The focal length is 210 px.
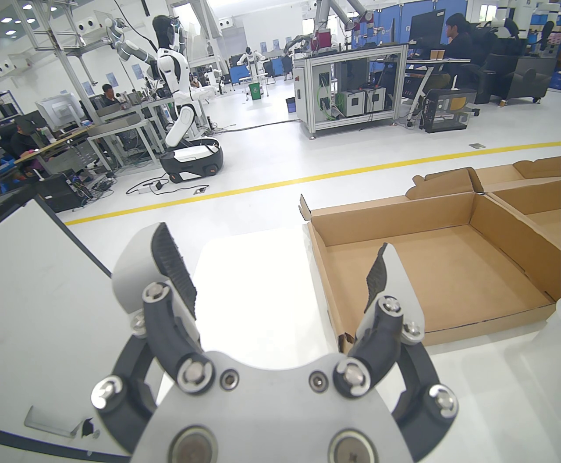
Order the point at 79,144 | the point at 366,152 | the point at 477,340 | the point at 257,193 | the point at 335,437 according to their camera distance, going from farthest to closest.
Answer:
the point at 79,144
the point at 366,152
the point at 257,193
the point at 477,340
the point at 335,437

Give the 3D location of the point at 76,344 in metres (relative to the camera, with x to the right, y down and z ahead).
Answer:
(-0.418, 0.232, 0.412)

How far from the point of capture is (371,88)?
2.64 meters

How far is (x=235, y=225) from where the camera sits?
5.577 ft

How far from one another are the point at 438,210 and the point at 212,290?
444 millimetres

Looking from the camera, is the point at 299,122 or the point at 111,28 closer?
the point at 111,28

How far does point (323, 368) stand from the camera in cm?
6.1

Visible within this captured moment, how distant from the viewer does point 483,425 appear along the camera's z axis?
0.18 metres

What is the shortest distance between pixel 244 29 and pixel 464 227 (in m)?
6.93

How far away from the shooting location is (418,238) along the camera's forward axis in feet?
1.26

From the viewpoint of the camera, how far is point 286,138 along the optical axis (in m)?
2.98

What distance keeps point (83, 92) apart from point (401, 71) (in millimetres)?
4389

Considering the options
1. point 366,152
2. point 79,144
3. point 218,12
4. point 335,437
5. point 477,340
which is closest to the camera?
point 335,437

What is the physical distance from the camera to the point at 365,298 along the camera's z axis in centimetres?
31.4

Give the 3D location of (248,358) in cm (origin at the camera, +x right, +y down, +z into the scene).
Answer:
(-3.4, 16.9, 28.2)

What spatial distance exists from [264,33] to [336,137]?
13.950 feet

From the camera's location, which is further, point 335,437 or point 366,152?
point 366,152

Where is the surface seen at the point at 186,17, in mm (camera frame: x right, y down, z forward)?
(-1967, -4939, 4393)

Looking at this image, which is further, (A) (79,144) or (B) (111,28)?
(A) (79,144)

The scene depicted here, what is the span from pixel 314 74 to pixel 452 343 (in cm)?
304.9

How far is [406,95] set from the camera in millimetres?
2661

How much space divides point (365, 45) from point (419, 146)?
1.53m

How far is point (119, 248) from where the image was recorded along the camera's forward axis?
1713 mm
